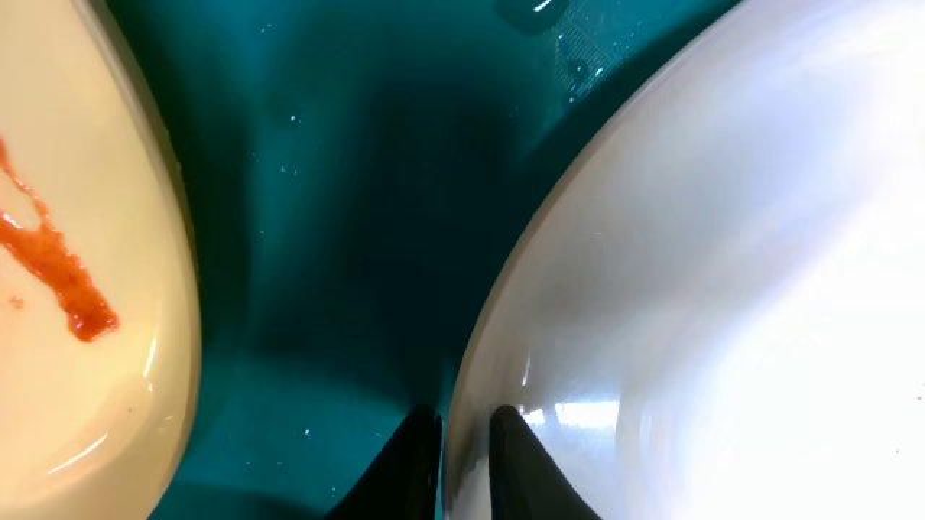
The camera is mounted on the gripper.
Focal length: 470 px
The side offset from the fingertips to the plate near (97, 384) works out to 7.4 cm left.
